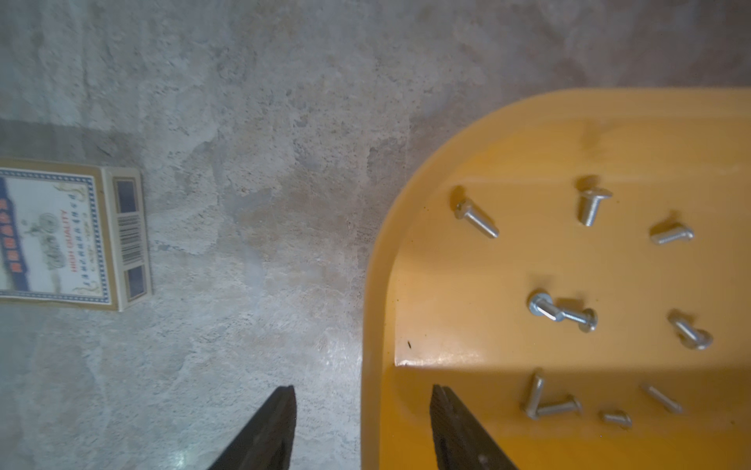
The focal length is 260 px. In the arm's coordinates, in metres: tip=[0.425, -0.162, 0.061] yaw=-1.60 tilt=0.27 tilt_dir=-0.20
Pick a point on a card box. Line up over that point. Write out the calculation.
Card box: at (69, 232)
Where the gripper would land: (366, 395)
Gap right in the picture ≈ -0.121 m
Gap up in the picture ≈ 0.053 m
Picture right, in the arm's axes = (cos(yaw), sin(yaw)) = (cos(-1.60), sin(-1.60)) = (-0.029, -1.000)
Picture up, in the arm's axes = (-sin(yaw), cos(yaw)) = (1.000, -0.029)
Move = gap right × picture right + gap up × picture up = -0.121 × (-0.029, -1.000) + 0.053 × (1.000, -0.029) = (0.057, 0.119) m
Target = tip + move = (0.425, -0.162) + (0.057, 0.119) = (0.482, -0.043) m
Length of the move = √(0.057² + 0.119²) = 0.132 m
Lined up already (within 0.02 m)? 0.132 ≥ 0.02, so no
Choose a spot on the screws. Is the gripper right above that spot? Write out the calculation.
Screws: at (563, 314)
Where the gripper would land: (366, 395)
Gap right in the picture ≈ 0.103 m
Gap up in the picture ≈ 0.009 m
Picture right, in the arm's axes = (cos(yaw), sin(yaw)) = (cos(-1.60), sin(-1.60)) = (-0.029, -1.000)
Picture up, in the arm's axes = (-sin(yaw), cos(yaw)) = (1.000, -0.029)
Move = gap right × picture right + gap up × picture up = 0.103 × (-0.029, -1.000) + 0.009 × (1.000, -0.029) = (0.006, -0.103) m
Target = tip + move = (0.425, -0.162) + (0.006, -0.103) = (0.431, -0.265) m
Length of the move = √(0.006² + (-0.103)²) = 0.103 m
Lined up (within 0.02 m)? 0.103 ≥ 0.02, so no
